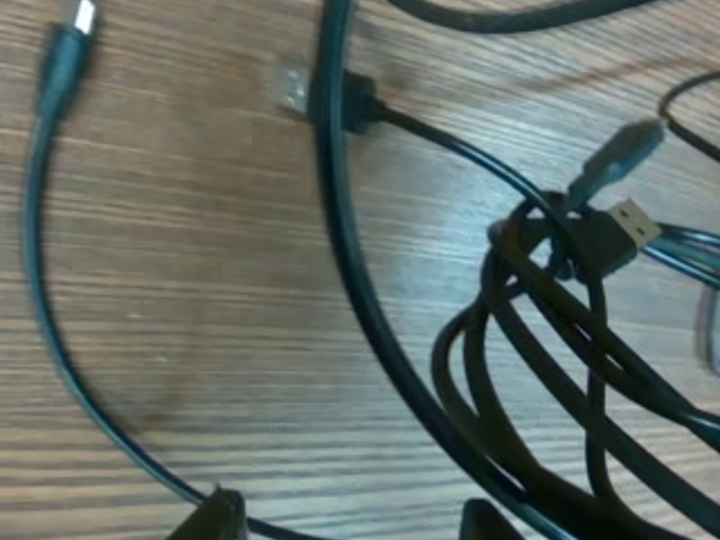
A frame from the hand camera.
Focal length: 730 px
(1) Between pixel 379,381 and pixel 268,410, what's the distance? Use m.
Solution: Approx. 0.039 meters
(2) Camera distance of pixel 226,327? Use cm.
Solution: Approx. 21.1 centimeters
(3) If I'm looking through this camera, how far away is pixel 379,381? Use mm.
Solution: Approx. 242 millimeters
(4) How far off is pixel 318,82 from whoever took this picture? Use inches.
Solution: Approx. 8.1 inches
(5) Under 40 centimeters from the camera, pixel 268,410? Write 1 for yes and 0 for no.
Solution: 1
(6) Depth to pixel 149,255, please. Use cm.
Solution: Approx. 19.5 centimeters
